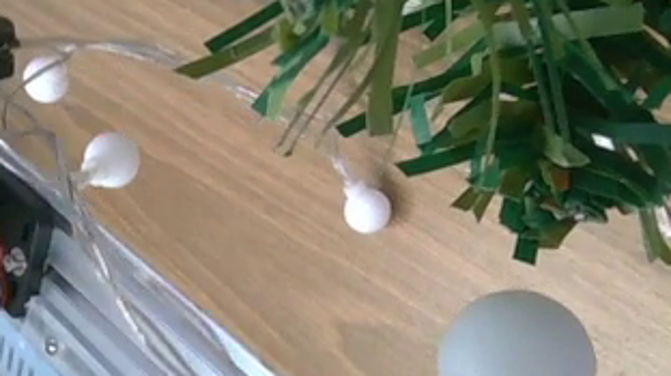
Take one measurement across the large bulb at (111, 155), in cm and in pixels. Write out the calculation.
Actual span ≈ 1.5 cm
Opposite edges: (106, 187), (116, 134)
Span in the image = sqrt((116 - 106)^2 + (187 - 134)^2) = 54 px
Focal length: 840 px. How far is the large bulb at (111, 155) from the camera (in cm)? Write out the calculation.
Distance = focal length * actual span / span in the image = 840 * 1.5 / 54 = 23.3 cm
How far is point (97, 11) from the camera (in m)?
0.395
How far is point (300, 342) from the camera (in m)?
0.327
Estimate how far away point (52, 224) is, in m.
0.446
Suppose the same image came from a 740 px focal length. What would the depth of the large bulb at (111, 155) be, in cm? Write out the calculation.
Distance = focal length * actual span / span in the image = 740 * 1.5 / 54 = 20.6 cm
